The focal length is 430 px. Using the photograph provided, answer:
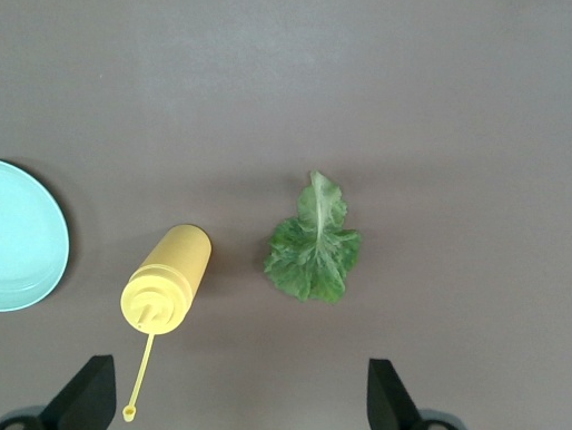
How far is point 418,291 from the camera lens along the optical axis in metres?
0.582

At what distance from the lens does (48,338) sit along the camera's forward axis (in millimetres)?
583

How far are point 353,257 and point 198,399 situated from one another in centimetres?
30.2

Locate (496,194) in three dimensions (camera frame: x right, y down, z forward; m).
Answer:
(0.267, -0.026, 0.550)

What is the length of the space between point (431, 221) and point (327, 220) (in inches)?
5.41

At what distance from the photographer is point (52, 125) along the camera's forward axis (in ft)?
1.674

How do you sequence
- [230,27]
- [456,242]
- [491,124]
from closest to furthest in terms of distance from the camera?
[230,27], [491,124], [456,242]

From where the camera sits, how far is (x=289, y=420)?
629mm

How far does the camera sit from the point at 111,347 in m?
0.589

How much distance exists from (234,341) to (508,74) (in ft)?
1.589

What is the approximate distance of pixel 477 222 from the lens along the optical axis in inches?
22.00

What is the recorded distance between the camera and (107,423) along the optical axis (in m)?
0.139

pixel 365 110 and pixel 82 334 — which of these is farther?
pixel 82 334

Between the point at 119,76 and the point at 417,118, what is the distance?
35.9cm

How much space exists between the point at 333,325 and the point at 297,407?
0.455 feet

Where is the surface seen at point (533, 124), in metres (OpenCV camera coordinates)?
(0.302, -0.111, 0.528)

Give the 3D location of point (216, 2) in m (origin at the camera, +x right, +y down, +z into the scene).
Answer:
(-0.079, -0.240, 0.481)

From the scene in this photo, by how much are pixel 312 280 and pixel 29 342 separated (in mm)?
401

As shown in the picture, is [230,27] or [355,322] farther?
[355,322]

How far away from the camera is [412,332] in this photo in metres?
0.597

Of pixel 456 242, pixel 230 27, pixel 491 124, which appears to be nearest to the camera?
pixel 230 27

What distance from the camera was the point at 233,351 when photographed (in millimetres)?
597
